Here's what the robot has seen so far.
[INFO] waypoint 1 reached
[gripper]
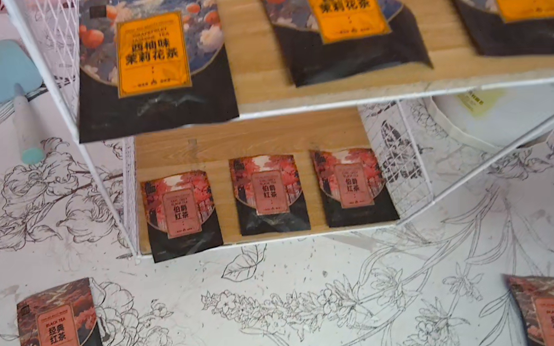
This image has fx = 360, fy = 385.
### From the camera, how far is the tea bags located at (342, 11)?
8.3 inches

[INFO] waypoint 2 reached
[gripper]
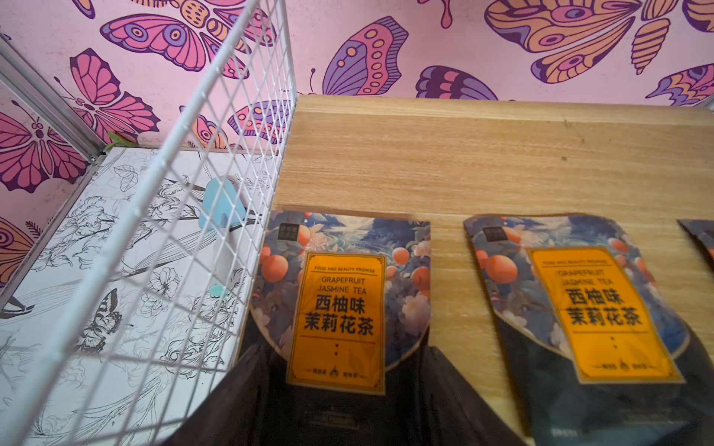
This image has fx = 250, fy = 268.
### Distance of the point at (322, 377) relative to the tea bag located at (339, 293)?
1.1 inches

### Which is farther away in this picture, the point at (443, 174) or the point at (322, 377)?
The point at (443, 174)

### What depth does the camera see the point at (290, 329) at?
3.7 inches

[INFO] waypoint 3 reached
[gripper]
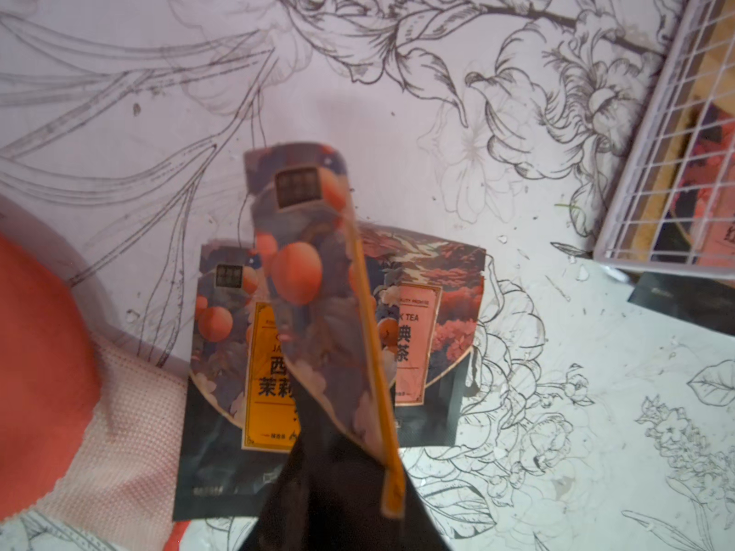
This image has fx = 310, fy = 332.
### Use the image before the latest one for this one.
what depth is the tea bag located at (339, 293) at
4.0 inches

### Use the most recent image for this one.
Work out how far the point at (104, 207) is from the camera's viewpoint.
4.1 inches

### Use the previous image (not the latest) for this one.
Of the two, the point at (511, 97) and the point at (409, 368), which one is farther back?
The point at (511, 97)

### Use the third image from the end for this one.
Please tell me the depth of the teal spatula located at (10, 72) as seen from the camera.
16.3 inches

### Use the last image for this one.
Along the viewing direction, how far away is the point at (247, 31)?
4.4 inches

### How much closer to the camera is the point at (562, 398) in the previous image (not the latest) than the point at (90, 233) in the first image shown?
11.0 inches

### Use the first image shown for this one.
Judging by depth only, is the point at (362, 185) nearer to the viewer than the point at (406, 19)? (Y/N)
N

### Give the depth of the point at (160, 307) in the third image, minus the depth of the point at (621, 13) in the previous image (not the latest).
-8.5 inches

